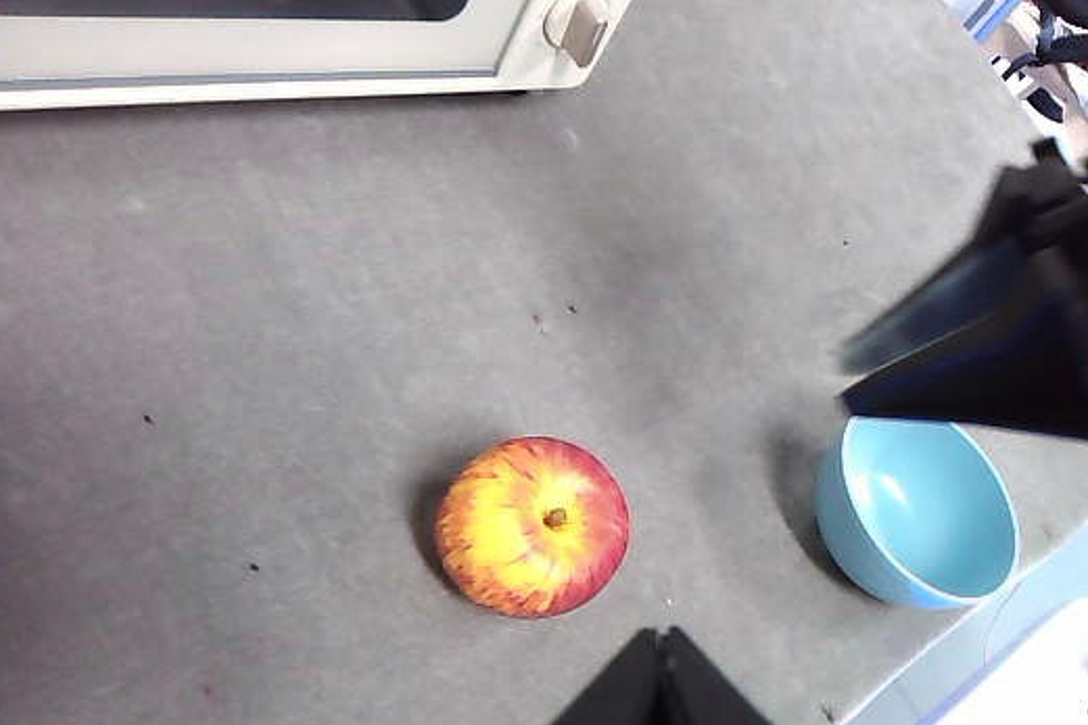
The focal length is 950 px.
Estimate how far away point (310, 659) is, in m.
0.361
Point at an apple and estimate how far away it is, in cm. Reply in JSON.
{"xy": [533, 525], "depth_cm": 37.7}
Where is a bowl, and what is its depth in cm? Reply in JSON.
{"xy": [919, 512], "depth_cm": 56.2}
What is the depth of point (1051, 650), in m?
0.575
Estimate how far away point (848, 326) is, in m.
0.624
